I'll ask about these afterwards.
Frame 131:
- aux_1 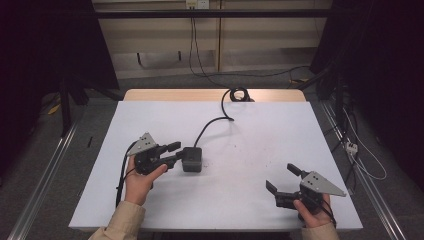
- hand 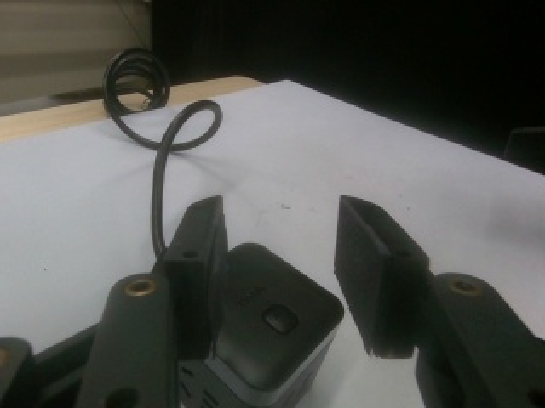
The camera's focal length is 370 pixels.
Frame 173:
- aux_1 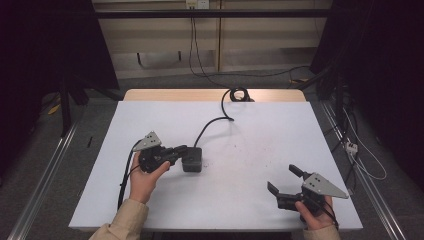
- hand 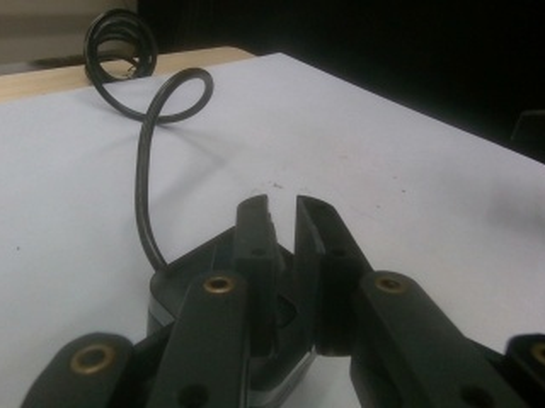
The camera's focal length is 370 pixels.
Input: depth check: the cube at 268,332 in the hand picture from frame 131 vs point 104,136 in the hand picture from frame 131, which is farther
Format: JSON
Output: {"value": "point 104,136 in the hand picture from frame 131"}
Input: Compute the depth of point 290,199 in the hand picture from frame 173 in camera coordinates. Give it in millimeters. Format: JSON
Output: {"value_mm": 294}
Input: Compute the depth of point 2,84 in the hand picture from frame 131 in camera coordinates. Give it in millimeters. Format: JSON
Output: {"value_mm": 1220}
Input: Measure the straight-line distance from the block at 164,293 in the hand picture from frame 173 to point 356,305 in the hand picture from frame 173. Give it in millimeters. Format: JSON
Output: {"value_mm": 80}
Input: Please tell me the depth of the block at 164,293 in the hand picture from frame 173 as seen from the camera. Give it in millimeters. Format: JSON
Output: {"value_mm": 130}
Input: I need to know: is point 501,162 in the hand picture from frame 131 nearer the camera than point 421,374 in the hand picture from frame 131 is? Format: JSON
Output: {"value": false}
